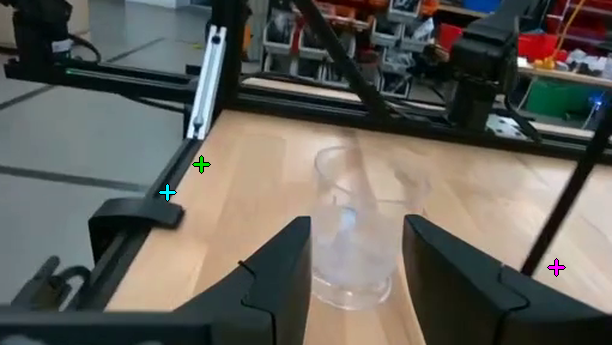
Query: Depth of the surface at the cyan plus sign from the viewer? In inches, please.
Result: 13
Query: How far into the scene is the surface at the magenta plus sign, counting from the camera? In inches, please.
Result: 13
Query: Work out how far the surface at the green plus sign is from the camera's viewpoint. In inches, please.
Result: 15
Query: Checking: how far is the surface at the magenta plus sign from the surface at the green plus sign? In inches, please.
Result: 13
